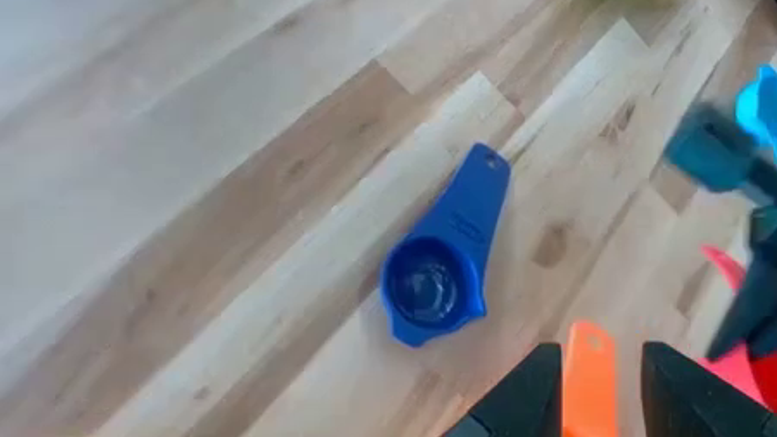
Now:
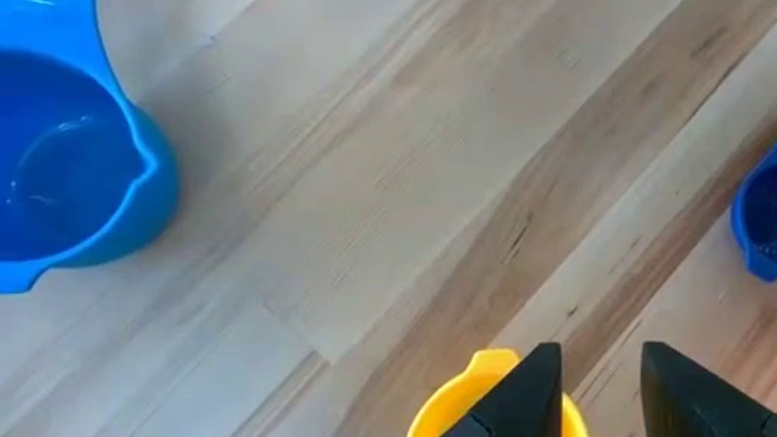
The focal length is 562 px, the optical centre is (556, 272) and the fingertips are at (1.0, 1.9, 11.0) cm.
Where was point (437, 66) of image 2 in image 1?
[42, 128]
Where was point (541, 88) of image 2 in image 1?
[174, 160]
